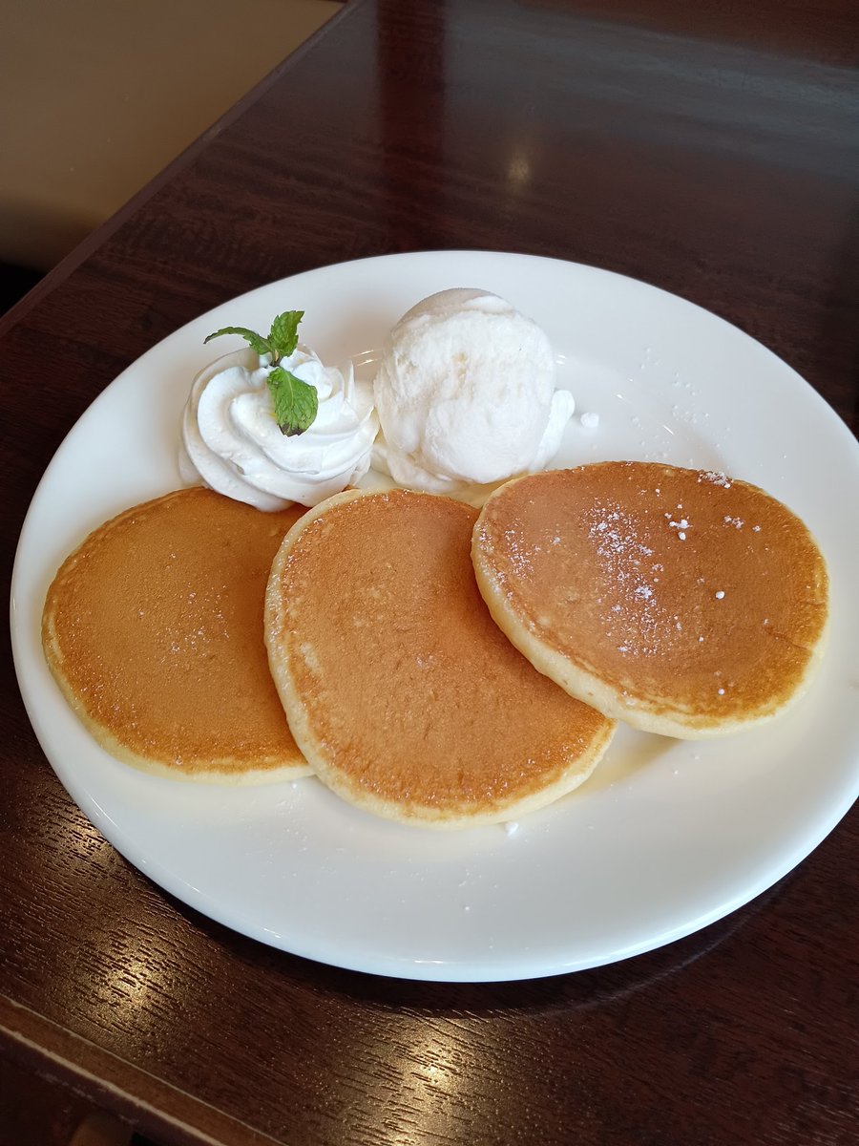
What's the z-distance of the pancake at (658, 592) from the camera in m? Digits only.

0.339

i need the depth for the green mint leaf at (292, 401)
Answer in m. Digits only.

0.358

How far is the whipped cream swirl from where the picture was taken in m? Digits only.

0.366

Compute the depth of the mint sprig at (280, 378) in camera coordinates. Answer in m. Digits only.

0.358

